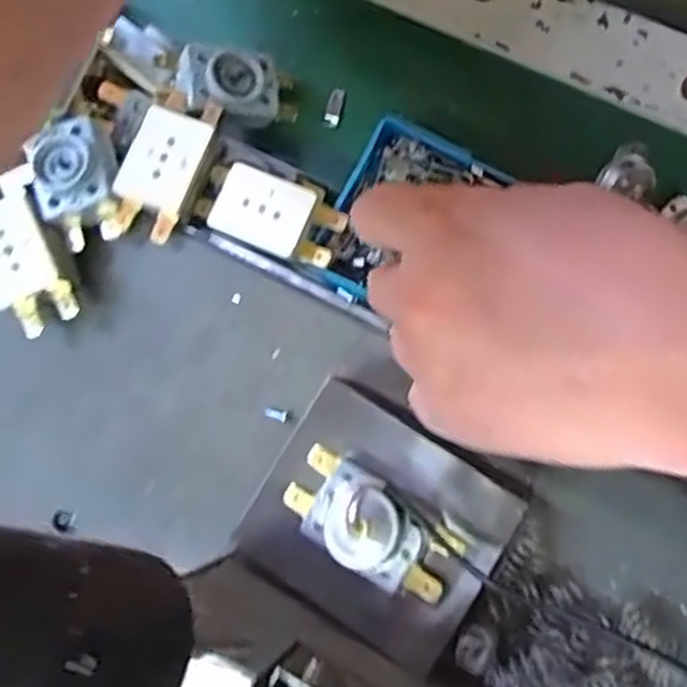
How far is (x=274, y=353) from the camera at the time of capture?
12.22 inches

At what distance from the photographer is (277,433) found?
0.305 m

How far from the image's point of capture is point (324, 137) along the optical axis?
348 mm

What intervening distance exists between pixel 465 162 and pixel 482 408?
13.0 cm

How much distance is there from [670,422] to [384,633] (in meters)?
0.132

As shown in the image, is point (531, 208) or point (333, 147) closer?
point (531, 208)

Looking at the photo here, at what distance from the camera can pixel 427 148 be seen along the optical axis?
0.315 metres

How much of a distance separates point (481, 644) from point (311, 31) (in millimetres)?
263

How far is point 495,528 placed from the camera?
10.22 inches

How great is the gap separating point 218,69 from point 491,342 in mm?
185

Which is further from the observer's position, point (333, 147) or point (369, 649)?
point (333, 147)

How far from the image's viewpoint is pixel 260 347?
0.312 metres

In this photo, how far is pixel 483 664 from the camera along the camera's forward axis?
26.3 centimetres

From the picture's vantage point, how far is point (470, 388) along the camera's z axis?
21.7 centimetres

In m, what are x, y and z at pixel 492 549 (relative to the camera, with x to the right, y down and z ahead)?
(0.049, 0.067, 0.260)

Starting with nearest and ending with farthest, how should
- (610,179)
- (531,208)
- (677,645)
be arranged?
(531,208) → (677,645) → (610,179)

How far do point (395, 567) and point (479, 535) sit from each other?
1.17 inches

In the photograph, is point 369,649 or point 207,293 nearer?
point 369,649

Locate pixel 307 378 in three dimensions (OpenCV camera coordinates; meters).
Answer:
(-0.013, 0.013, 0.306)

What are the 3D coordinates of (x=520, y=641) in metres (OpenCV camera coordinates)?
(0.059, 0.099, 0.266)

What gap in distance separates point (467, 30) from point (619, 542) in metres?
0.219

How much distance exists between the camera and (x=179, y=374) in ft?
1.046

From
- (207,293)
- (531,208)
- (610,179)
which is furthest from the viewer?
(207,293)
